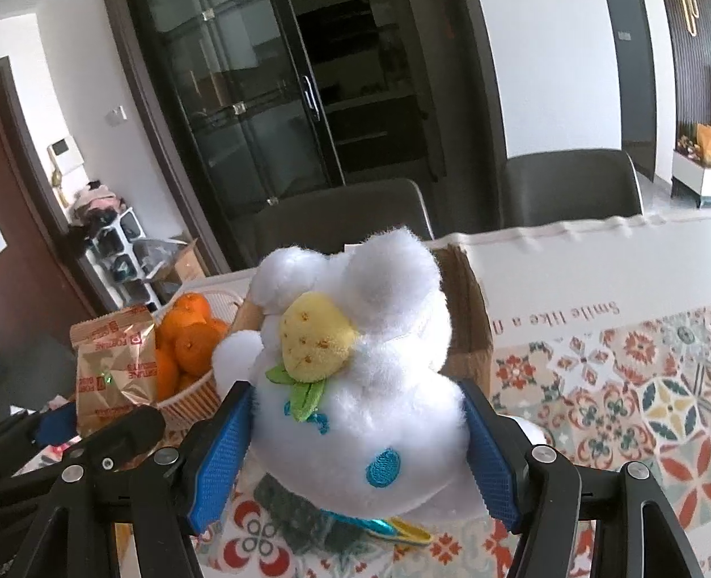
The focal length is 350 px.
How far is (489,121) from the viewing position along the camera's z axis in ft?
4.047

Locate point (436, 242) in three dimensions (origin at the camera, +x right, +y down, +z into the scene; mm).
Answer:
(154, -89, 651)

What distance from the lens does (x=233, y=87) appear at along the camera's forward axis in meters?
1.320

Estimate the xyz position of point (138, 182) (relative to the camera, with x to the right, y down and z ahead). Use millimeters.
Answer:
(-1138, -562, 1522)

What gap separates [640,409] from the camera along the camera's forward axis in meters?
0.275

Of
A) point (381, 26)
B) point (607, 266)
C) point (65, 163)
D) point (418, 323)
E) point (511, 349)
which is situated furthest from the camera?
point (381, 26)

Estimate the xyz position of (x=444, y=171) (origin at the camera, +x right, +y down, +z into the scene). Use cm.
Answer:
(43.4, -57.5, 160.8)

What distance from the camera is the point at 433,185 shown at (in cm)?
166.5

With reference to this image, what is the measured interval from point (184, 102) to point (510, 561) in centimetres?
187.8

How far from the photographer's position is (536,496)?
0.204ft

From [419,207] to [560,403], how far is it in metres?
0.446

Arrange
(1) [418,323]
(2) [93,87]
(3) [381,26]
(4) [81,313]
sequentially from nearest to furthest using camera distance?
(1) [418,323]
(2) [93,87]
(4) [81,313]
(3) [381,26]

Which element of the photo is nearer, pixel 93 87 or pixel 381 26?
pixel 93 87

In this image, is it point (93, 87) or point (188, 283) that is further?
point (93, 87)

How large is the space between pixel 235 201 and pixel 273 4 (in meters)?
1.002

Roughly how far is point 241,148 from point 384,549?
164.7 centimetres

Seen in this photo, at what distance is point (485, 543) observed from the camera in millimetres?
233

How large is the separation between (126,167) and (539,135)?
1.981 meters

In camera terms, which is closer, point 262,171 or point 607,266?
point 607,266

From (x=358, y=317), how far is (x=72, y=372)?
35.90 inches

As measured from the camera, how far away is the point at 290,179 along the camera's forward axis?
1585 millimetres

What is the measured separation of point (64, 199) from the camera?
135.8 centimetres

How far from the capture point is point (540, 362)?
1.235 ft
